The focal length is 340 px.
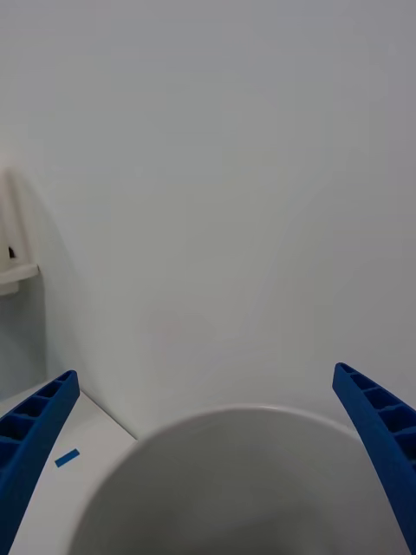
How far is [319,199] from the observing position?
236 millimetres

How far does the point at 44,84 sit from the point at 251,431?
0.484 m

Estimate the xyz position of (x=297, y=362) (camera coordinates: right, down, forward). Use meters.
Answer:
(0.075, 0.069, 0.280)

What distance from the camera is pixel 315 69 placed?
0.707 ft

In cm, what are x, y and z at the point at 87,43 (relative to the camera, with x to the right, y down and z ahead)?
(-12.9, -25.2, 36.2)

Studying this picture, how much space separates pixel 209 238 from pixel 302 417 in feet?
0.555

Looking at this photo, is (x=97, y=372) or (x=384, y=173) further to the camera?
(x=97, y=372)

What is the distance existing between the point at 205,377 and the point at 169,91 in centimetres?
28.6

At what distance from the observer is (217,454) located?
279 millimetres

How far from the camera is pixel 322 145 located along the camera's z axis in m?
0.224

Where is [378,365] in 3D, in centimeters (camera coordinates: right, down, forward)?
(11.8, 6.0, 23.2)

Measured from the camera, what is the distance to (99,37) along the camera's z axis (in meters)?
0.346

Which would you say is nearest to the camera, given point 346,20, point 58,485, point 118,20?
point 346,20

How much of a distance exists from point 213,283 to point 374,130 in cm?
18.2

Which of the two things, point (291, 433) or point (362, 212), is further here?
point (291, 433)

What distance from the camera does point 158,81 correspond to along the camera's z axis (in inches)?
12.13

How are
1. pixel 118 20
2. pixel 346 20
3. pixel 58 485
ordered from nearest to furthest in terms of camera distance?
1. pixel 346 20
2. pixel 118 20
3. pixel 58 485

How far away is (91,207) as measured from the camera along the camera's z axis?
1.446ft

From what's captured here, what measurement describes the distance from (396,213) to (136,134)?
0.258 metres

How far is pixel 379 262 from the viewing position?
0.717 feet

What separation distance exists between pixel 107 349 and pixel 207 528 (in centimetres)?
29.4

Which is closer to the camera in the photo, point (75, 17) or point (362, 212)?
point (362, 212)

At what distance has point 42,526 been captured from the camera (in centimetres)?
43.8
